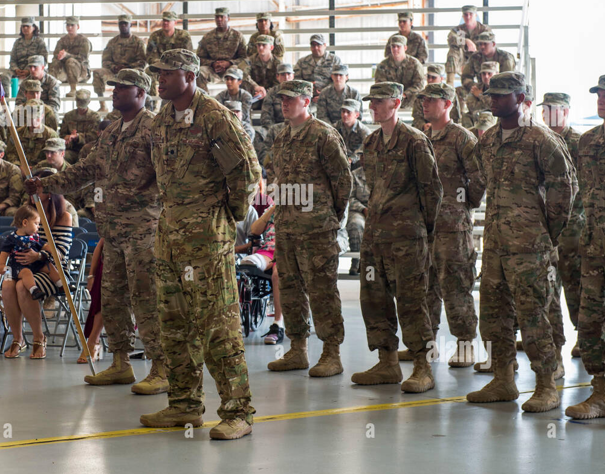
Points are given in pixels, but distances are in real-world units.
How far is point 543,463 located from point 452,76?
443 inches

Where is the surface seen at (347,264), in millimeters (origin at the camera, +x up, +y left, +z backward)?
(-442, -718, -15279)

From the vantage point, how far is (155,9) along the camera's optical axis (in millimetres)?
28172

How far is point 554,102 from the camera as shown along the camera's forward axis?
295 inches

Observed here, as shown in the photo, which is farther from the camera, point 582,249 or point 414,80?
point 414,80

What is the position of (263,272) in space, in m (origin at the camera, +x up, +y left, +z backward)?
(-0.33, 0.37, -8.92)

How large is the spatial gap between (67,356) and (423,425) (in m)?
3.55

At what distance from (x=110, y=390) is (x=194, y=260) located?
1748 millimetres

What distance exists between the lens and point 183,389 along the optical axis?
5.13 metres

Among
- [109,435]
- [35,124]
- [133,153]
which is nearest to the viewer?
[109,435]

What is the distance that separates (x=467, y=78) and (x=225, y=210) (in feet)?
32.5

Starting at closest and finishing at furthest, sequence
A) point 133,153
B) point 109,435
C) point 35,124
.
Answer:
point 109,435, point 133,153, point 35,124

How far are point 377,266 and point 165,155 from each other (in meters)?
1.92

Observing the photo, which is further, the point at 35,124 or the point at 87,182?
the point at 35,124

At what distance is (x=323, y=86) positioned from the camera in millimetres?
14176

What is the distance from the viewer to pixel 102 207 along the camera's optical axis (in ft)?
20.0

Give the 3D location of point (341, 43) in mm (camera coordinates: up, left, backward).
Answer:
(5388, -1092, -26335)

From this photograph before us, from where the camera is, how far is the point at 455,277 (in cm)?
704

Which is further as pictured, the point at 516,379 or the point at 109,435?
the point at 516,379

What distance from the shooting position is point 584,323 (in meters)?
5.38

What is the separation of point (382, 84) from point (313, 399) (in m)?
2.13

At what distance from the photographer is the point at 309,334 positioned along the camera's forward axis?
7.18m

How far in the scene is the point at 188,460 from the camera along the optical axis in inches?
171
